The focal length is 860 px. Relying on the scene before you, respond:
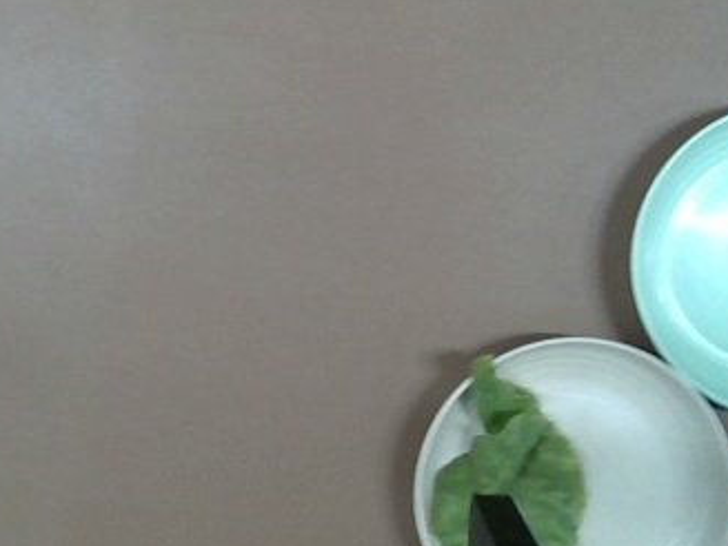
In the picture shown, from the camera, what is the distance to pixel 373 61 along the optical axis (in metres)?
0.556

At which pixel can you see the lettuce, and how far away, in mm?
[507, 473], 549 mm

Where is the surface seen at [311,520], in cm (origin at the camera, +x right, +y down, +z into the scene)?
(-3.6, 16.2, 57.9)

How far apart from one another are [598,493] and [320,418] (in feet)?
0.600

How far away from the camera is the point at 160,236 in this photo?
55.8cm

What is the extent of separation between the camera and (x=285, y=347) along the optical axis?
568 millimetres

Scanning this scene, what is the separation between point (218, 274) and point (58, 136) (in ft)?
0.461

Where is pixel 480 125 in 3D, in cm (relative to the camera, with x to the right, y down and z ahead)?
(7.4, -9.6, 56.3)

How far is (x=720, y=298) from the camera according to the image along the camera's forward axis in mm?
572

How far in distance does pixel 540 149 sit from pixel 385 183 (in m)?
0.102

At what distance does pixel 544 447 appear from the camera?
564mm

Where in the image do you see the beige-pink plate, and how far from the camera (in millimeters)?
(653, 445), 575 millimeters

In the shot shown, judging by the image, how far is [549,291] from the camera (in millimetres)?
575

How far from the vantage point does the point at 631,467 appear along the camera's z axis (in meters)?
0.578

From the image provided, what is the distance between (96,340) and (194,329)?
0.066 metres

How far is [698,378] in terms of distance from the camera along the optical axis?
1.844 ft
